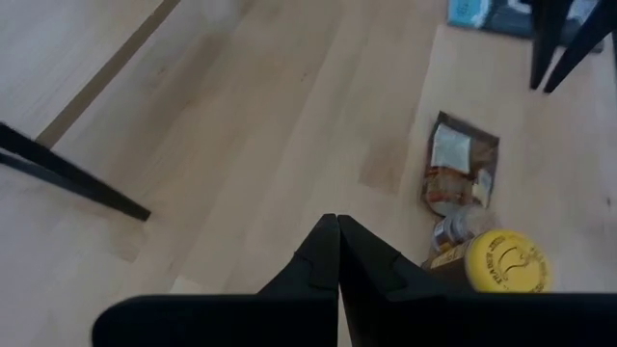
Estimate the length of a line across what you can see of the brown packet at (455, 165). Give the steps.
Actual size ≈ 7.4 cm
Opposite edges: (426, 161), (494, 172)
Size in pixels = sqrt((494 - 426)^2 + (172 - 161)^2) = 69 px
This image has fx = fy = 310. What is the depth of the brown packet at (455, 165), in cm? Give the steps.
Depth = focal length * actual size / size in pixels = 310 * 7.4 / 69 = 33.2 cm
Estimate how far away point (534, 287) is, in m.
0.19
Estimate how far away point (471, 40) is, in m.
0.43
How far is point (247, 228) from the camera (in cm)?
30.4
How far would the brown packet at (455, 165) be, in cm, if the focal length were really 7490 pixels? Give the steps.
Depth = focal length * actual size / size in pixels = 7490 * 7.4 / 69 = 803.3 cm
